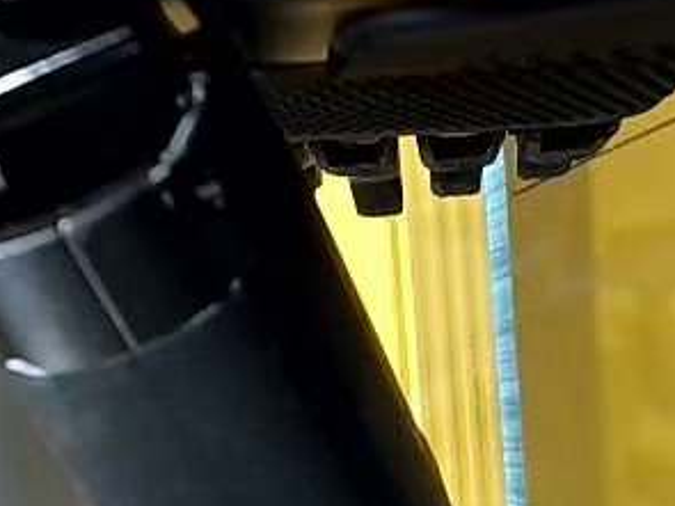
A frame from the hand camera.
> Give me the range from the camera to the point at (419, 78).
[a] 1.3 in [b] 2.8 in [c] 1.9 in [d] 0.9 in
b
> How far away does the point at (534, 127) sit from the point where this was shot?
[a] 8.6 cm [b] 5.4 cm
a
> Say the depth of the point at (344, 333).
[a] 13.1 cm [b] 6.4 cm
b
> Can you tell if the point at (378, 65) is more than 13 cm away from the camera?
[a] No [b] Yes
a
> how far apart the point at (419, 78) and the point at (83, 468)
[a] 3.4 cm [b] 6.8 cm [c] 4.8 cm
c
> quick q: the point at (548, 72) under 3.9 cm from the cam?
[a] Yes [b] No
b
